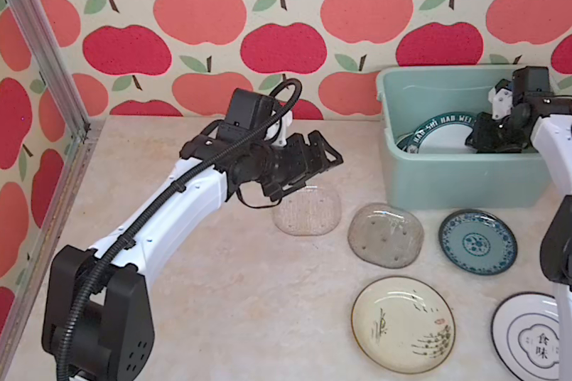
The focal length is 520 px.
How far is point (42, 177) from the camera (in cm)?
108.2
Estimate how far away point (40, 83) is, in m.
1.123
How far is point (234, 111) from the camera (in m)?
0.697
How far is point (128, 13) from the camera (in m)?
1.052
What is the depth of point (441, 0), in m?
1.042
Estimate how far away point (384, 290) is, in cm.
93.7
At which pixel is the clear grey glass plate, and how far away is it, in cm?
(380, 234), 104.7 cm
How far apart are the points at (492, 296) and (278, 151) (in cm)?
49.9
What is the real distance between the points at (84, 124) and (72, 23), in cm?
27.2
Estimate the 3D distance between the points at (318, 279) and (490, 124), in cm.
44.3
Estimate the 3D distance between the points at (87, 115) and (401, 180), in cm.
77.0
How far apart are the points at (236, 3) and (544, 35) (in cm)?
64.7
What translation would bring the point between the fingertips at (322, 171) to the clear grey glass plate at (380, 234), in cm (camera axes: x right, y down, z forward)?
12.3, 12.7, 17.4
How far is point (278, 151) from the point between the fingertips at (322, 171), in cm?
12.9
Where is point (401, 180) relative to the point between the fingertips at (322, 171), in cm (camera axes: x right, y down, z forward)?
15.7, 1.7, 13.4
